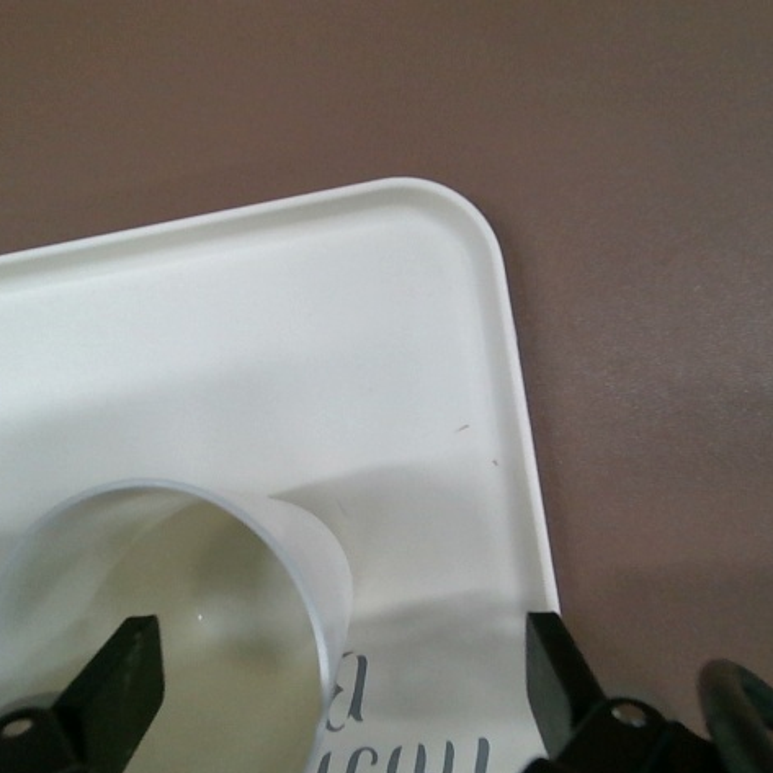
Is my hand nearer to the white cup or to the tray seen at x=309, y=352?
The white cup.
